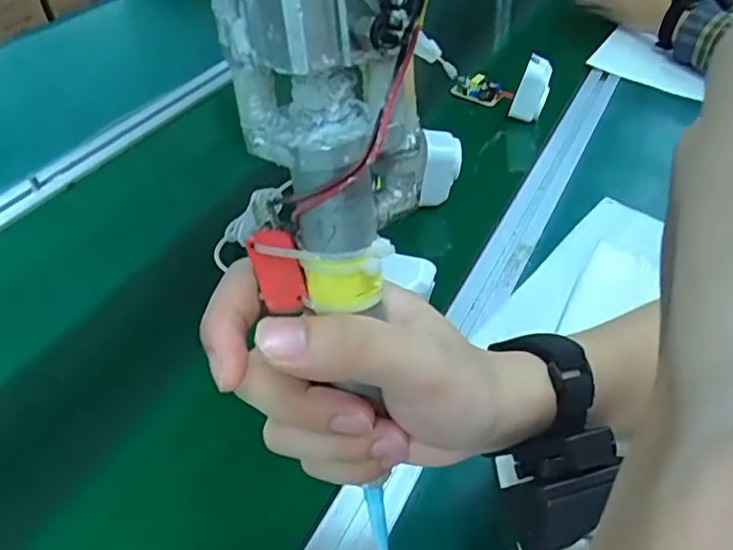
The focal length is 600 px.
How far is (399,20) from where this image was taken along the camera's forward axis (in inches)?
5.49

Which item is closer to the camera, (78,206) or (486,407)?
(486,407)

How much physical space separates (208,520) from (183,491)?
0.030 m

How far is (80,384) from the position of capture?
0.472 m

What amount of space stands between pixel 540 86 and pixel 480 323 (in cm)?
33.3

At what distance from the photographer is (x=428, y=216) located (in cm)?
59.2

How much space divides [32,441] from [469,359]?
1.265ft

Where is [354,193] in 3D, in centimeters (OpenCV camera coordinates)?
(-0.3, -2.5, 18.2)

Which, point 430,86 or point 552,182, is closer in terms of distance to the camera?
point 552,182

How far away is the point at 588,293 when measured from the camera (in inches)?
18.40

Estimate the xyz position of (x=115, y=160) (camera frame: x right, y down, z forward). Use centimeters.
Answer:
(-25.0, -11.5, 62.3)

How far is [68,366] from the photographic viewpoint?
470 mm

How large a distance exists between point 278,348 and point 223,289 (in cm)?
3.9

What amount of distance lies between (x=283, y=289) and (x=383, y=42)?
94mm

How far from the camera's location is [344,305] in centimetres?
20.1

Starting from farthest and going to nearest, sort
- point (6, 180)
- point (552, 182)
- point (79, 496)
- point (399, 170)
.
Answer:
point (6, 180) > point (552, 182) > point (79, 496) > point (399, 170)

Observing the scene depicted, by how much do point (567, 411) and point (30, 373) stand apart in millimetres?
396

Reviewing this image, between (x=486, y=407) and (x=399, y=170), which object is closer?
(x=399, y=170)

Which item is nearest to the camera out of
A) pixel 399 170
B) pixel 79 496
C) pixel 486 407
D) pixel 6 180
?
pixel 399 170

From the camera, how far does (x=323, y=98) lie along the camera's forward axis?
16.9 centimetres

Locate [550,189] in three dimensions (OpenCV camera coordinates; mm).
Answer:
(185, -86, 585)

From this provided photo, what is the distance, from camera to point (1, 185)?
68.7 cm

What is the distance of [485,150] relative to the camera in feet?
2.280
